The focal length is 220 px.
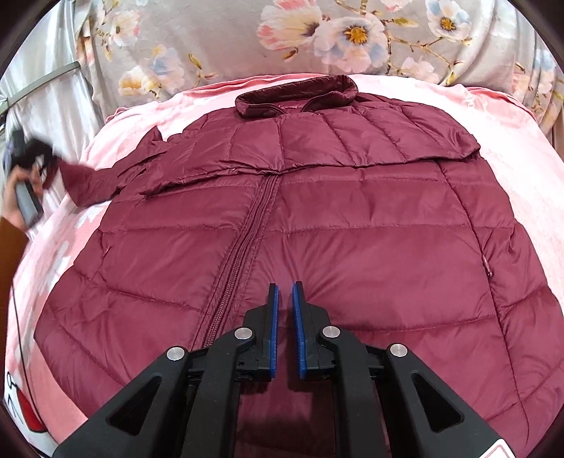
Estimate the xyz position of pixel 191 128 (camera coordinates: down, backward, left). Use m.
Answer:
(-0.221, -0.378, 0.187)

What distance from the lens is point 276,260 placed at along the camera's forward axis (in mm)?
129

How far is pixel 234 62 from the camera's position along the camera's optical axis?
47.6cm

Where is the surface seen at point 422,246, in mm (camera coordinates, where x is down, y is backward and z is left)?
(7, -115, -86)

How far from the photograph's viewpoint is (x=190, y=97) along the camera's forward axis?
56.7 cm

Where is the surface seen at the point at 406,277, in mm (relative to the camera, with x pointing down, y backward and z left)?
(23, -103, -67)

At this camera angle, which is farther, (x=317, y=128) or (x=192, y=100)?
(x=192, y=100)

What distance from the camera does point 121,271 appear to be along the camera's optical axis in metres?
0.146

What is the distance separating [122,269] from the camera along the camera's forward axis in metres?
0.147

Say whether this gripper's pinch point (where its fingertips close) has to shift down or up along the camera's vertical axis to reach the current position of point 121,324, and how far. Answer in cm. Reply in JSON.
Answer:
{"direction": "down", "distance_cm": 2.2}

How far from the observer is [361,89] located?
405mm

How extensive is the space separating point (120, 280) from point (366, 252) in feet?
0.603

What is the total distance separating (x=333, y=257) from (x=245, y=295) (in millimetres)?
54

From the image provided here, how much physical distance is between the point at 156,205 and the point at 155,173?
101 mm

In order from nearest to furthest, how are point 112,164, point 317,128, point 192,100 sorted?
point 317,128 < point 112,164 < point 192,100

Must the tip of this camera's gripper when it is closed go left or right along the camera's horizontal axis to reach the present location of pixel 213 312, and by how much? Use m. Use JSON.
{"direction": "left", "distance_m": 0.038}

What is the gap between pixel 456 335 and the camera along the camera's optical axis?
74mm

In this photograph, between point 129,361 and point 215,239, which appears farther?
point 215,239

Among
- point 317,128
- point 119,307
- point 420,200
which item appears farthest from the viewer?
point 317,128

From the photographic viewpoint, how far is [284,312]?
4.11 inches

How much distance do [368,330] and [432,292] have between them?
4.3 centimetres

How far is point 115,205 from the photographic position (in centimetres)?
23.9

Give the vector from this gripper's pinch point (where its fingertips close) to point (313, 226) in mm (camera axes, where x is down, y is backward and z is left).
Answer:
(-43, -15, -19)

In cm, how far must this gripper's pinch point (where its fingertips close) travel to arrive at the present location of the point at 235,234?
5.6

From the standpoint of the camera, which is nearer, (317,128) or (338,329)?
(338,329)

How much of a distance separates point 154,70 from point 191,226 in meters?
0.720

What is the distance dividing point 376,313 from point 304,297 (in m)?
0.036
